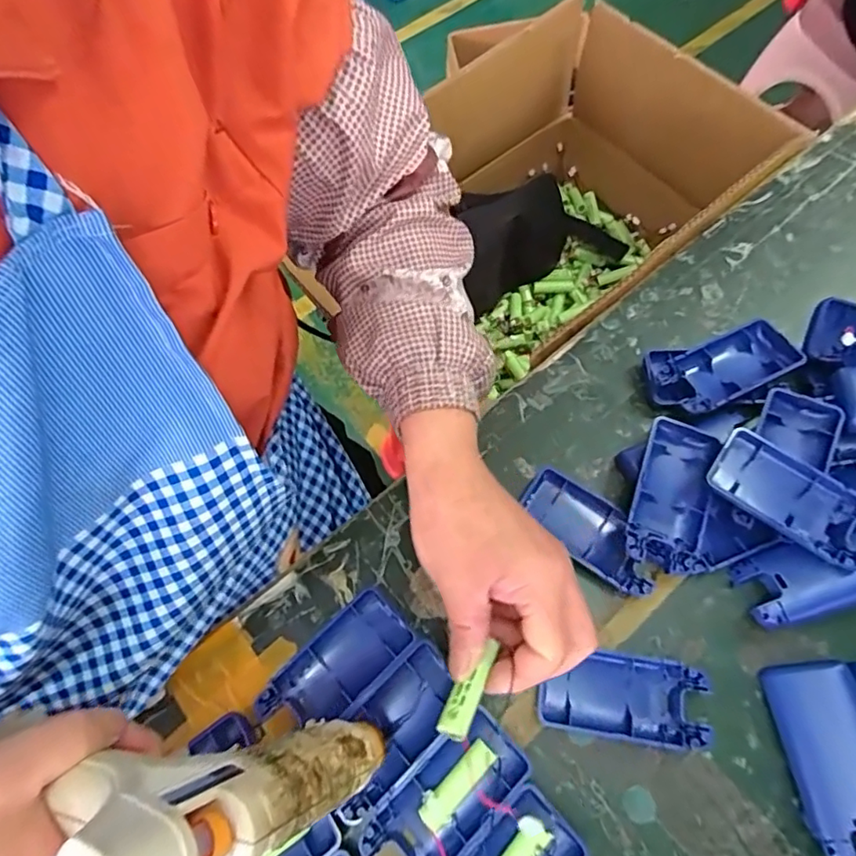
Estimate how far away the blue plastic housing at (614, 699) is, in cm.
31.3
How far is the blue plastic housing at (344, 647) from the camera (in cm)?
32.4
